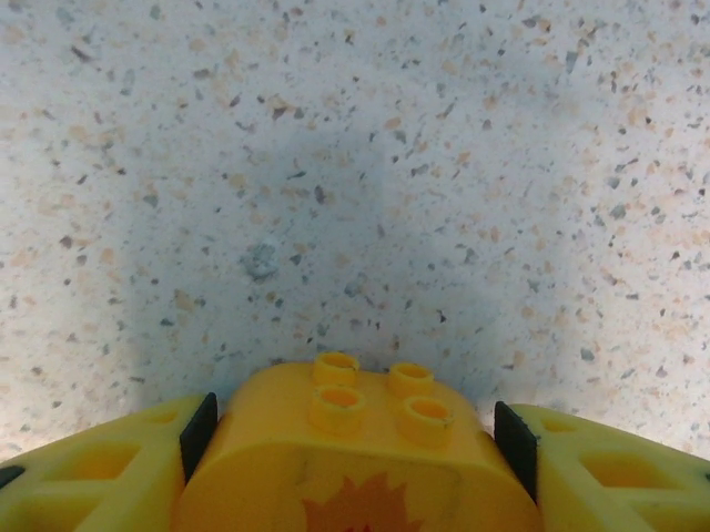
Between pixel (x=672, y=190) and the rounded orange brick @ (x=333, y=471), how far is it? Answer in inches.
Estimated: 3.9 inches.
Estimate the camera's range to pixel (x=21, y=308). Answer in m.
0.092 metres.
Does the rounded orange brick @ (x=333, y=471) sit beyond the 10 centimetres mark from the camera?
No
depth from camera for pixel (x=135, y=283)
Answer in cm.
Maybe 9.3 centimetres.
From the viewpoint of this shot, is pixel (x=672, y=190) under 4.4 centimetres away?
No
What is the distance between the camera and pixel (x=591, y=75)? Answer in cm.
About 9.3 centimetres.
